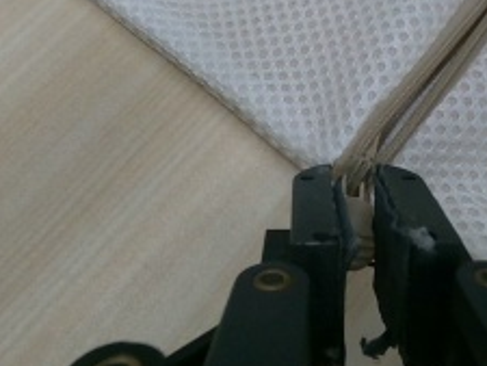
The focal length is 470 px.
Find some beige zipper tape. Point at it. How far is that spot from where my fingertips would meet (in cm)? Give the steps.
Where the fingertips would meet: at (358, 198), depth ≈ 11.2 cm
Beige zipper tape: at (403, 111), depth ≈ 13.4 cm
Forward = object depth − fingertip depth = 13.4 − 11.2 = 2.2 cm
Right of the fingertips ≈ 1.5 cm
Down from the fingertips ≈ -2.3 cm
Total distance = √(forward² + right² + down²) = √(2.2² + 1.5² + (-2.3)²) = 3.5 cm
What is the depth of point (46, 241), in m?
0.131
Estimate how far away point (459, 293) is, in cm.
6.8
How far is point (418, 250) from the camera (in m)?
0.074
